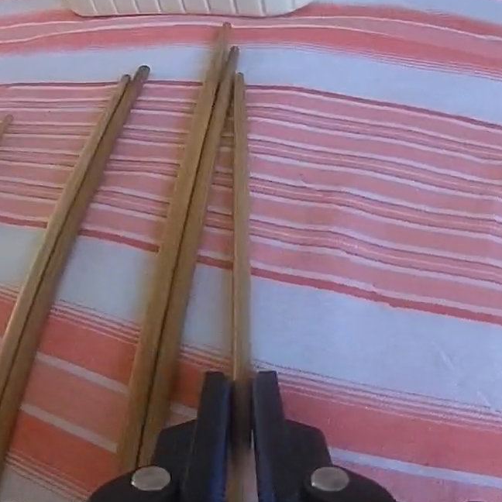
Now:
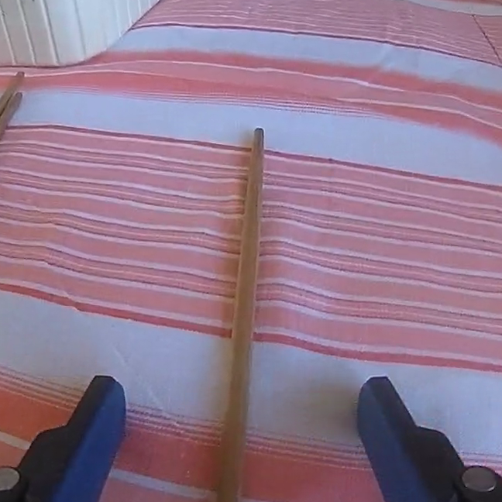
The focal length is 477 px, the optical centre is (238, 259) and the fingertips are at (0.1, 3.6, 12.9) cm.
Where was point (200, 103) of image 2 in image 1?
[446, 72]
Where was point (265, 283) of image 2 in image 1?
out of view
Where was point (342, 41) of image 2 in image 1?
out of view
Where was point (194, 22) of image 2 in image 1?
out of view
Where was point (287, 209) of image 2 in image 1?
out of view
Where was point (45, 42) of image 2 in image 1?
out of view
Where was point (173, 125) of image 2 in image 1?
[432, 97]
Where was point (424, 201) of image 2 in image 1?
out of view
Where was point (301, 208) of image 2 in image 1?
out of view
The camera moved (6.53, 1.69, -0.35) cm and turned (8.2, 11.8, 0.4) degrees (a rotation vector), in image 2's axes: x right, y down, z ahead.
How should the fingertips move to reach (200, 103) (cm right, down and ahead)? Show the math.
In image 1: (446, 72)
Lens distortion: too large to triangulate
Estimated depth ≈ 20.4 cm
Right of the camera ≈ -1.7 cm
Down from the camera ≈ -6.9 cm
From the fingertips = (right, down, depth) - fingertips = (-1.7, -6.9, 20.4) - (0.1, 3.6, 12.9) = (-1.8, -10.5, 7.5) cm
If I closed now, would that point be between the fingertips? no
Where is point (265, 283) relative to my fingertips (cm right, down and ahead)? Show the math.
In image 1: out of view, so can't triangulate
Estimated depth ≈ 14.5 cm
Right of the camera = (x - centre x) * depth / focal length = (265 - 238) * 14.5 / 477 = 0.8 cm
Down from the camera = (y - centre y) * depth / focal length = (283 - 259) * 14.5 / 477 = 0.7 cm
From the fingertips = (right, down, depth) - fingertips = (0.8, 0.7, 14.5) - (0.1, 3.6, 12.9) = (0.7, -2.9, 1.6) cm
If I closed now, would that point be between the fingertips? no
